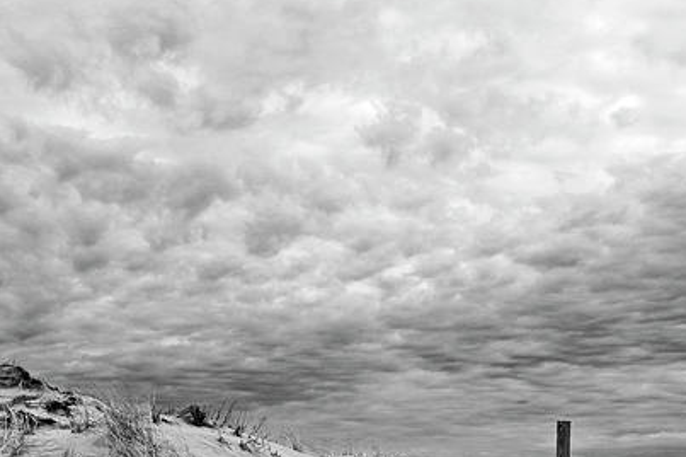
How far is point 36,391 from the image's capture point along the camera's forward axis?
1614 cm

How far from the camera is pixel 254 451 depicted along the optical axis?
13568 millimetres

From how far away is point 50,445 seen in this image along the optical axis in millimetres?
11189

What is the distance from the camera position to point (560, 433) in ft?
42.5

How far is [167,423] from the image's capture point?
13564 millimetres

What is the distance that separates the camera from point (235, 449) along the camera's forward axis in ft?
43.2
